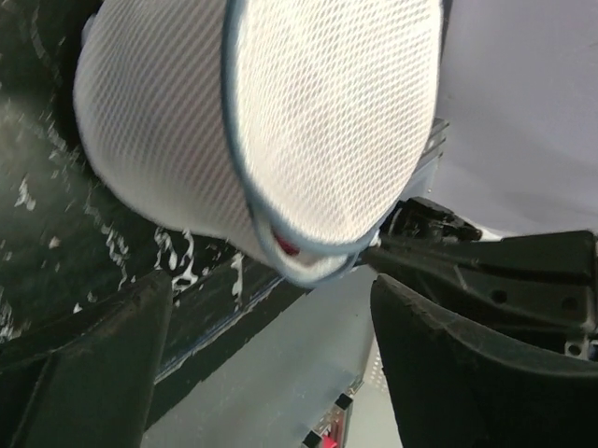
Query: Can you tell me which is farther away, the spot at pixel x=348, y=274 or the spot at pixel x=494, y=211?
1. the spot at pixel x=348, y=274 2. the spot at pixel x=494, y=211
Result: 2
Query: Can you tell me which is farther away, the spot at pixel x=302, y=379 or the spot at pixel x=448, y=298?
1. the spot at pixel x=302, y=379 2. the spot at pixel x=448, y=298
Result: 1
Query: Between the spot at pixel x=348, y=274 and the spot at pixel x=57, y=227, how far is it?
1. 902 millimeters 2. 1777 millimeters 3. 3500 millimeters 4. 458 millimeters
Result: 4
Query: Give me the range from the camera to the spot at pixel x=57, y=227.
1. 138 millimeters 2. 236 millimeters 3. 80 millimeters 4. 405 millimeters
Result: 2
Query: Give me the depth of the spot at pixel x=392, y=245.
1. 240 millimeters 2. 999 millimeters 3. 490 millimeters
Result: 1
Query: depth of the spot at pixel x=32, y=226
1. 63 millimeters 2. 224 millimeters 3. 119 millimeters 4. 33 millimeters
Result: 2
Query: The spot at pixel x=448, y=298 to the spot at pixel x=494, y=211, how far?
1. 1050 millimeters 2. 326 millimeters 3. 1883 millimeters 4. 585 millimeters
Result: 4
